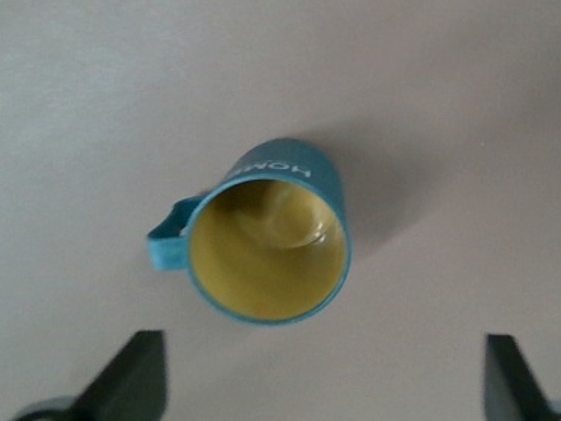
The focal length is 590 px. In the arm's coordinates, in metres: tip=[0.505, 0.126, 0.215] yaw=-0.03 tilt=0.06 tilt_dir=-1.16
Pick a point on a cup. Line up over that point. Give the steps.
Cup: pixel (263, 242)
Spot straight below the gripper: (337, 211)
Error right in the image ≈ -0.051 m
Error up in the image ≈ -0.044 m
Image right, in the arm's axes = (cos(yaw), sin(yaw)) = (cos(-0.03), sin(-0.03)) = (1.000, -0.030)
Image up, in the arm's axes = (-sin(yaw), cos(yaw)) = (0.030, 1.000)
Move = error right × image right + error up × image up = -0.051 × (1.000, -0.030) + (-0.044) × (0.030, 1.000) = (-0.052, -0.042) m
New position = tip + move = (0.505, 0.126) + (-0.052, -0.042) = (0.453, 0.084) m
Distance to move = √((-0.052)² + (-0.042)²) = 0.067 m
Lined up before moving (within 0.02 m)? 0.067 ≥ 0.02, so no
